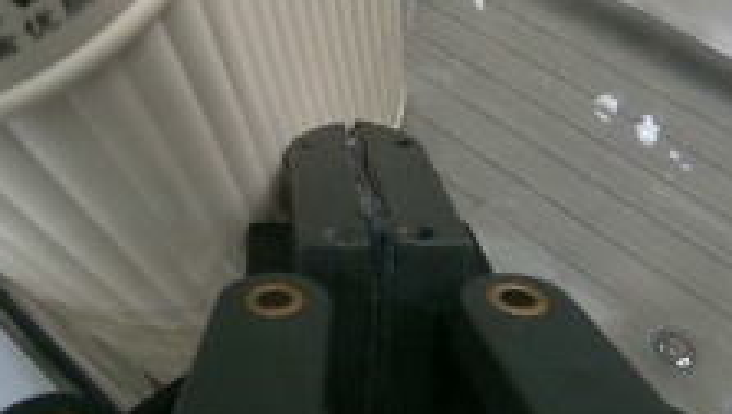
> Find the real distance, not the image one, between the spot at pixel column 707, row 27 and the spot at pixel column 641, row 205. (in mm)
Roughly 51 millimeters
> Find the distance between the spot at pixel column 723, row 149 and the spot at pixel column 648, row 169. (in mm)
Roughly 18 millimeters
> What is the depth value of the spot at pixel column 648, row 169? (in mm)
Roughly 173 millimeters
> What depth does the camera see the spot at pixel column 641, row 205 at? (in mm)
Roughly 169 millimeters
